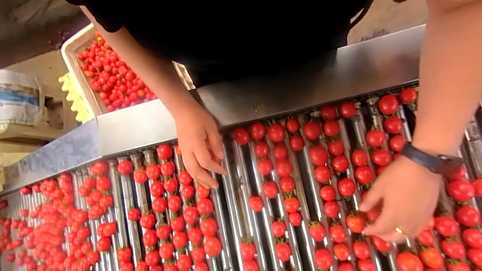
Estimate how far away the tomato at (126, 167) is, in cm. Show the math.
Endpoints: (117, 167), (133, 167)
Real size ≈ 3.4 cm
Size in pixels = 133 - 117 = 16 px
Focal length ≈ 240 px
Distance from the camera = focal length · real size / size in pixels = 240 · 3.4 / 16 = 51.0 cm
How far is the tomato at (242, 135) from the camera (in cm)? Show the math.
Endpoints: (241, 127), (241, 145)
Real size ≈ 3.4 cm
Size in pixels = 145 - 127 = 18 px
Distance from the camera = focal length · real size / size in pixels = 240 · 3.4 / 18 = 45.3 cm
